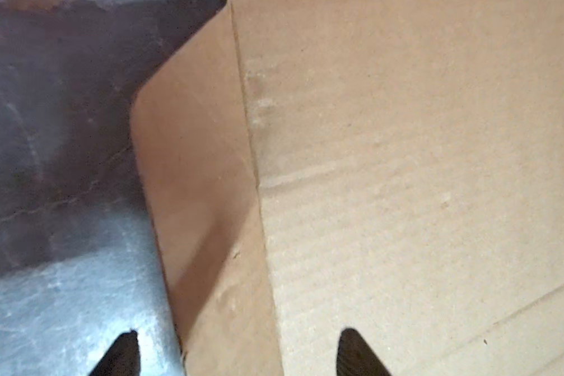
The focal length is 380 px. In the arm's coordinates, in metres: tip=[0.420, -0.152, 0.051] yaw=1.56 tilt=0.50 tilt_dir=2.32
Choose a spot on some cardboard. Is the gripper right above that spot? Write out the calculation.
Cardboard: at (432, 152)
Going straight down, the gripper lands at: (218, 326)
Gap right in the picture ≈ 0.105 m
Gap up in the picture ≈ 0.035 m
Picture right, in the arm's axes = (cos(yaw), sin(yaw)) = (cos(1.56), sin(1.56)) = (0.011, 1.000)
Picture up, in the arm's axes = (-sin(yaw), cos(yaw)) = (-1.000, 0.011)
Move = gap right * picture right + gap up * picture up = 0.105 * (0.011, 1.000) + 0.035 * (-1.000, 0.011) = (-0.034, 0.105) m
New position = tip + move = (0.420, -0.152) + (-0.034, 0.105) = (0.386, -0.047) m
Length of the move = sqrt((-0.034)^2 + 0.105^2) = 0.110 m
Lined up (within 0.02 m)? 0.110 >= 0.02, so no
